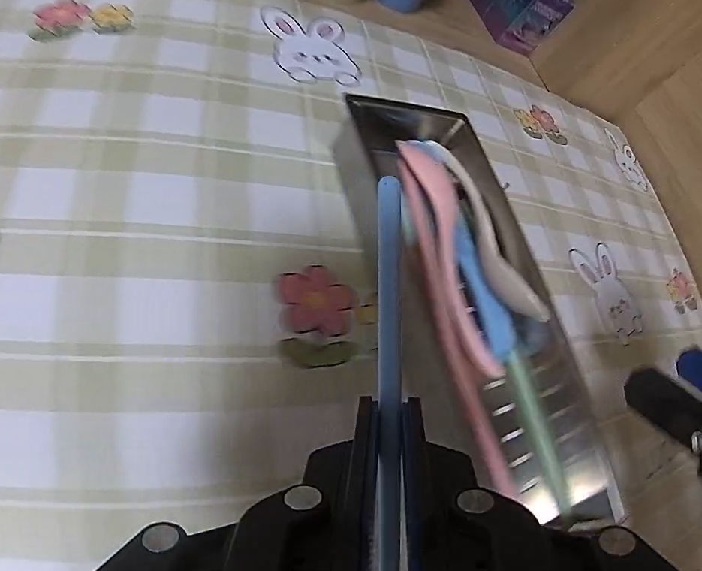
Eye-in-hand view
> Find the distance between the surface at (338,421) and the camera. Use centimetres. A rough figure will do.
21 centimetres
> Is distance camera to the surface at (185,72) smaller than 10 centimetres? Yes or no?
no
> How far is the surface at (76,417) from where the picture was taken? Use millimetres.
161 millimetres
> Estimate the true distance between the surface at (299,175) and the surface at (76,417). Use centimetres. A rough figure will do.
18 centimetres
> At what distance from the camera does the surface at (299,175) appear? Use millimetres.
266 millimetres
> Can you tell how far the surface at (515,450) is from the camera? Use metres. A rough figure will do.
0.24 metres
